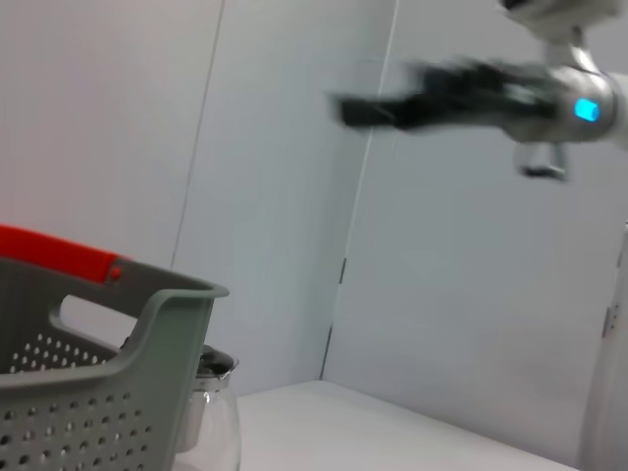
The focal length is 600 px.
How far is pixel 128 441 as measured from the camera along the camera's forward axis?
30.5cm

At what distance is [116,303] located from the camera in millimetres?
424

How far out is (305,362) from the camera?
95.7 cm

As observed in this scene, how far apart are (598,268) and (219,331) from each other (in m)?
0.532

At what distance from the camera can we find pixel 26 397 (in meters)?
0.247

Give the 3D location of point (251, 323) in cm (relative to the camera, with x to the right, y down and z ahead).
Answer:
(-7.7, 11.5, 81.7)

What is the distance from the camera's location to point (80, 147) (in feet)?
1.787

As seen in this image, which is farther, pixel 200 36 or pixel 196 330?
pixel 200 36

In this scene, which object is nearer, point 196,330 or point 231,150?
point 196,330

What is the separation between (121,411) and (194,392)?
18.6cm

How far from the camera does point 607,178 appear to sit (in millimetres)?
855

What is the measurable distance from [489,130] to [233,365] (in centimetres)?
61.9

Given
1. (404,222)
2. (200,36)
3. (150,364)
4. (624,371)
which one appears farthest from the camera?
(404,222)

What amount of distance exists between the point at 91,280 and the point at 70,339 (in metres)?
0.046

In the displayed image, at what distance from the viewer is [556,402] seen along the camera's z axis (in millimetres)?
847

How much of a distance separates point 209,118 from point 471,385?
1.800 ft

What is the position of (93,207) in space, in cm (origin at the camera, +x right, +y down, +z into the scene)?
(-20.2, -3.0, 56.6)

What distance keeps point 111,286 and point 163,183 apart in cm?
22.9

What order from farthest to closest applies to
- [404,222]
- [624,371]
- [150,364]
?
[404,222]
[624,371]
[150,364]

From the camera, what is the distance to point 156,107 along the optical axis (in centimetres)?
61.3

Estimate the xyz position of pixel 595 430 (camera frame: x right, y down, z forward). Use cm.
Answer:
(39.2, 26.1, 82.5)

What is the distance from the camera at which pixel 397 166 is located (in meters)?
1.000

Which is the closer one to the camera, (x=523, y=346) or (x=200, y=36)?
(x=200, y=36)
